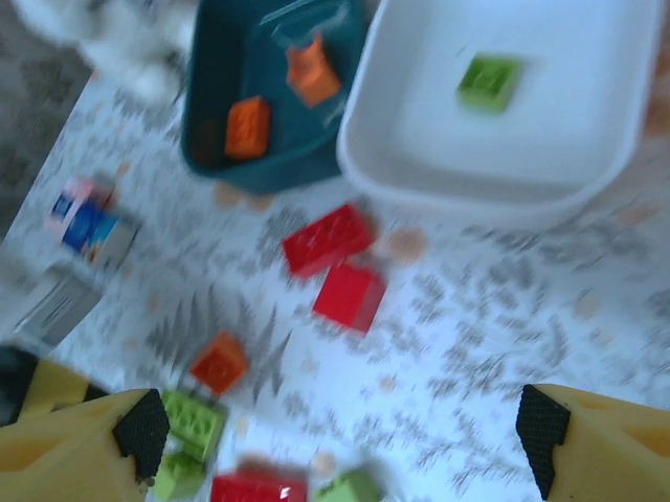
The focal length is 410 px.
Operator: If the robot picked up the teal container at (243, 39) and set it down at the white container at (525, 167), would the object move farther from the camera or closer to the camera?
(a) closer
(b) farther
Robot: (a)
Operator: To get the teal container at (243, 39) over to the green brick at (487, 86), would it have to move closer to the camera or farther from the camera?
(a) farther
(b) closer
Robot: (b)
Operator: Would the green brick at (487, 86) be too wide for fingers opened to 2.1 in?
(a) Yes
(b) No
Robot: (b)
Operator: To reach the white container at (525, 167) in this image, which way should the green brick at (487, 86) go vertically?
(a) down
(b) up
Robot: (a)
Operator: With the teal container at (243, 39) as the goal, is the required motion of the white container at (525, 167) to the left or to the right in the image?
(a) left
(b) right
Robot: (a)
